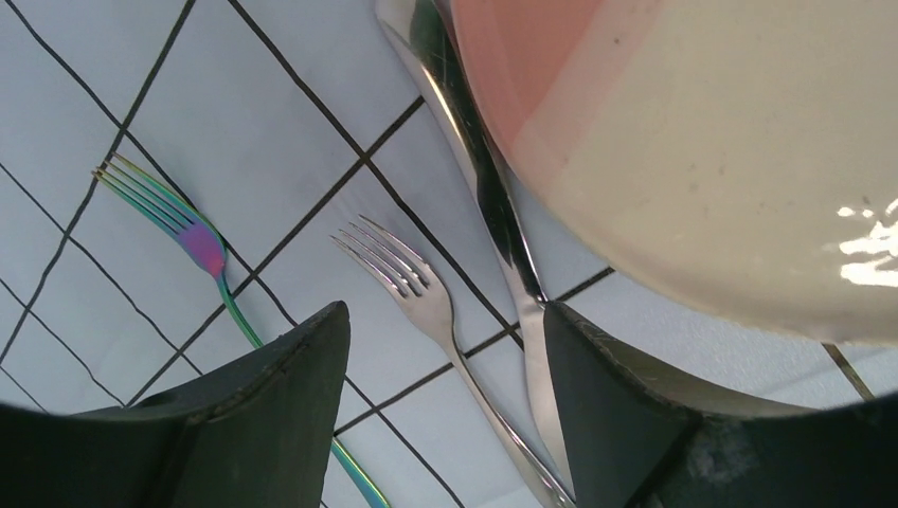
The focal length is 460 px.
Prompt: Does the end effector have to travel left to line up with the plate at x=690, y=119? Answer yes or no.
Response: no

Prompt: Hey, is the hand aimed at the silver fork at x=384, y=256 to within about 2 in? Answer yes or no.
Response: yes

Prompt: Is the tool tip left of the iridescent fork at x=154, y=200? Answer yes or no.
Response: no

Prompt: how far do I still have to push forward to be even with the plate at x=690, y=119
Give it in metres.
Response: Something like 0.023 m.

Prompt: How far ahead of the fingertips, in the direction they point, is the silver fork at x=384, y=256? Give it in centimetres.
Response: 3.1 cm ahead.

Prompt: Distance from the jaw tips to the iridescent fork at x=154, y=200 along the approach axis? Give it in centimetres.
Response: Estimated 6.0 cm.

